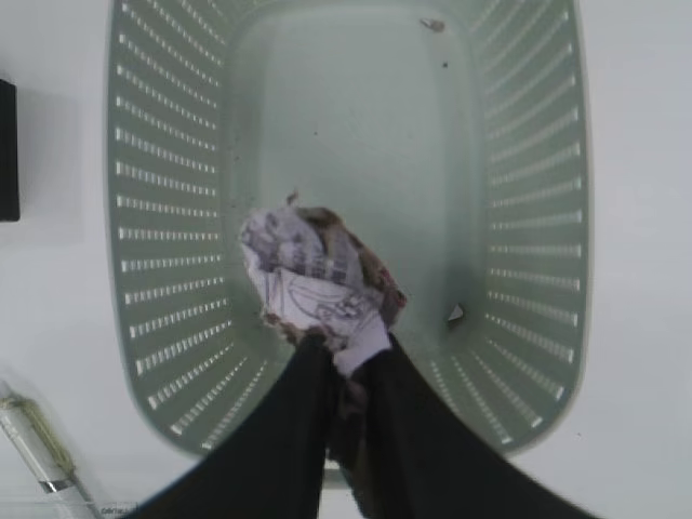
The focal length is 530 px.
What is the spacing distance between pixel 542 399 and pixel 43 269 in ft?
0.784

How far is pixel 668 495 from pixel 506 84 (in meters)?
0.205

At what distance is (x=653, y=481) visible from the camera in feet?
0.821

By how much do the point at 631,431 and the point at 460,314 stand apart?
9.7cm

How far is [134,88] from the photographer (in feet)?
0.632

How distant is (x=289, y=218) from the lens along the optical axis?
0.382 ft

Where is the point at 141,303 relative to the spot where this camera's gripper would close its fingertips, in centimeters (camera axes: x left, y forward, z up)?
(7.1, 6.6, 0.3)

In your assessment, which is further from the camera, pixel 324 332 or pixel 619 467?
pixel 619 467

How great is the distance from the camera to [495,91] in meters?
0.241

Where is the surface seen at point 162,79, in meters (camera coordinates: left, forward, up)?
(0.074, 0.212, 0.064)

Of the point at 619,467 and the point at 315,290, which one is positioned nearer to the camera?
the point at 315,290

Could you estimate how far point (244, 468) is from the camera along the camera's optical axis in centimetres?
7.0

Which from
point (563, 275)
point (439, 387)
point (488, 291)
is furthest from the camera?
point (488, 291)

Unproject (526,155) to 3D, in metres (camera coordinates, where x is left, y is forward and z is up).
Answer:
(-0.072, 0.216, 0.034)

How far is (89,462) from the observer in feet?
0.865

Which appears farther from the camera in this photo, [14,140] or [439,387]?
[14,140]

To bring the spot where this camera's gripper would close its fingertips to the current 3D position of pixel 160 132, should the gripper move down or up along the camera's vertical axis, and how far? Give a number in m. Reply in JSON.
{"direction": "up", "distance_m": 0.068}

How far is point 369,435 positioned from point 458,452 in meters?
0.034

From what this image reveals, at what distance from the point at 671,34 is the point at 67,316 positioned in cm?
32.7

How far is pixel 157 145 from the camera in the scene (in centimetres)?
20.9

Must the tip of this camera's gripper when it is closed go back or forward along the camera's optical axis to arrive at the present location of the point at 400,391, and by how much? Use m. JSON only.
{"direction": "back", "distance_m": 0.031}

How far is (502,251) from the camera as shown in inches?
9.46

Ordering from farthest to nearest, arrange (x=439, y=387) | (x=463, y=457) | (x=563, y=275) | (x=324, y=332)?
(x=439, y=387) → (x=563, y=275) → (x=324, y=332) → (x=463, y=457)

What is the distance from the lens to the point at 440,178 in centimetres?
26.1

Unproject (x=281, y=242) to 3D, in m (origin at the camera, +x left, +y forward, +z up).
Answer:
(0.014, 0.114, -0.001)

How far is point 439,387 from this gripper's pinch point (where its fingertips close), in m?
0.118

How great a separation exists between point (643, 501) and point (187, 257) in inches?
9.37
